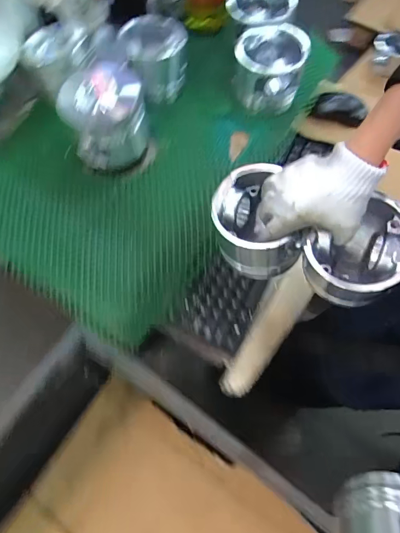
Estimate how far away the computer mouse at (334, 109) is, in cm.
73.3
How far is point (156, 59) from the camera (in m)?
0.625
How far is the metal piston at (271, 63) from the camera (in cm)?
67.6
